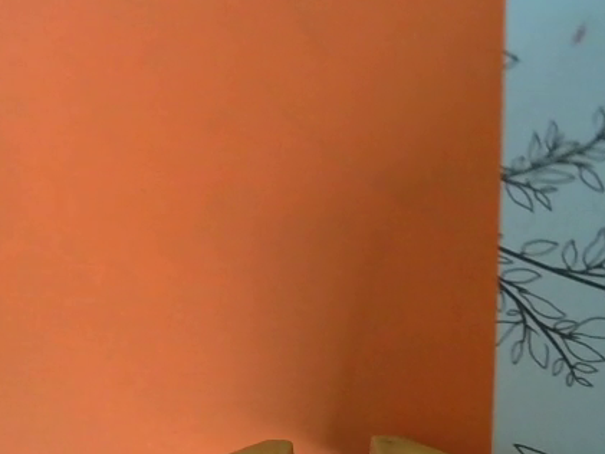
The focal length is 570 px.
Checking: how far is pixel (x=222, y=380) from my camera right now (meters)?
Maybe 0.107 m.
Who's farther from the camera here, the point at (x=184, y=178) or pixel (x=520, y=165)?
The point at (x=184, y=178) is deeper.
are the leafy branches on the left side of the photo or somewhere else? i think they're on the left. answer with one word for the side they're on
right
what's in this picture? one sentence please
a flat, plain orange sheet or panel fills most of the view, with a pale surface printed with dark leafy branches along the right side and two gripper tips at the bottom edge.
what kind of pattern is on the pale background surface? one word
leafy
